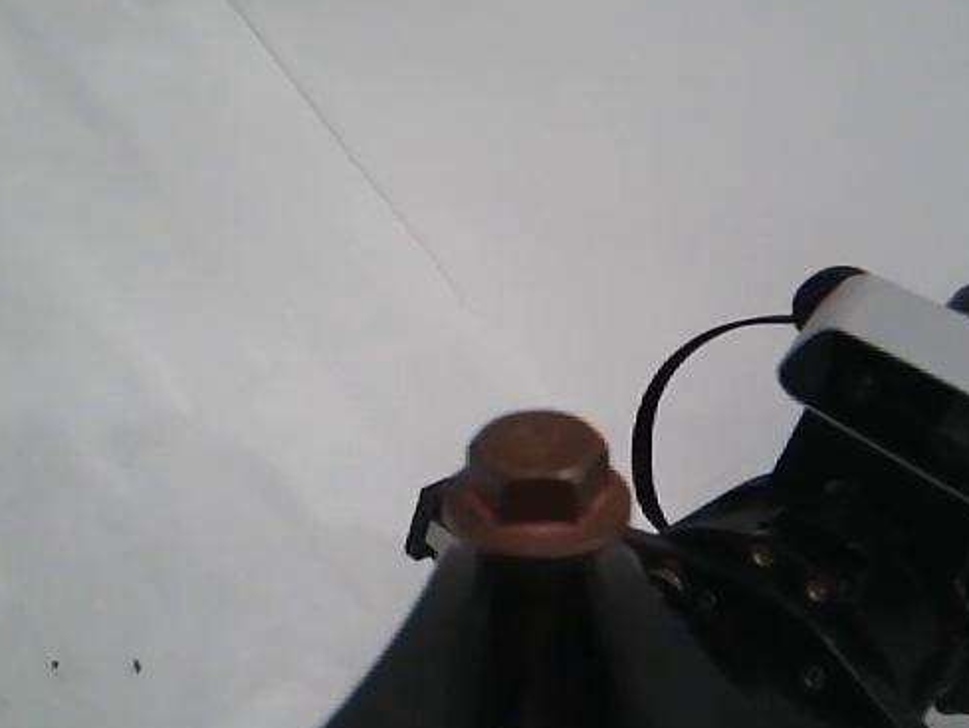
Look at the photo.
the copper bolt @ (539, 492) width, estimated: 0.7 inches
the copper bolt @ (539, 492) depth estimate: 3.8 inches
